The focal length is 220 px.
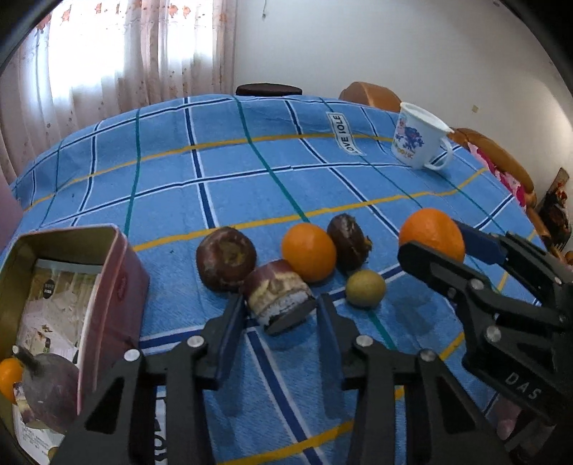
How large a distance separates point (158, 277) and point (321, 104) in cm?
34.6

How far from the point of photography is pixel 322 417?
0.088m

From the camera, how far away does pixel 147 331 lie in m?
0.109

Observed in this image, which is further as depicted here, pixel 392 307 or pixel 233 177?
pixel 233 177

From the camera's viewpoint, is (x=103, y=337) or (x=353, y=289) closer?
(x=103, y=337)

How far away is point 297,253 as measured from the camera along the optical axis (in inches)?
5.19

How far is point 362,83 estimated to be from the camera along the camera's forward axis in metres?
1.062

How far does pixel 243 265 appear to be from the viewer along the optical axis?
12.8 centimetres

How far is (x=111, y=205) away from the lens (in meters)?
0.180

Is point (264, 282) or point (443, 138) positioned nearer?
point (264, 282)

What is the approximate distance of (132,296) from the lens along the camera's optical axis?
0.107 metres

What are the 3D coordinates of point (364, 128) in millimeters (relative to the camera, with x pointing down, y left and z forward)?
(-205, -148, 326)

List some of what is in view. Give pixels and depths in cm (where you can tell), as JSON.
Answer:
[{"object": "small orange", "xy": [9, 375]}, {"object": "pink tin box", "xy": [72, 307]}, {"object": "dark round fruit", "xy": [225, 263], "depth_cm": 12.2}, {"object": "small yellow-green fruit", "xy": [365, 288], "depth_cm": 12.5}]

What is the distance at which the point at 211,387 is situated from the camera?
6.4 centimetres

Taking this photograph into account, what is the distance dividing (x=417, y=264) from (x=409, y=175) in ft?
0.832

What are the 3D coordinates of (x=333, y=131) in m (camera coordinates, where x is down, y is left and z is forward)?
(-0.180, -0.086, 0.308)

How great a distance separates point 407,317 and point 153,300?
0.575ft

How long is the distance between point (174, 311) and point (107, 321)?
4.8cm
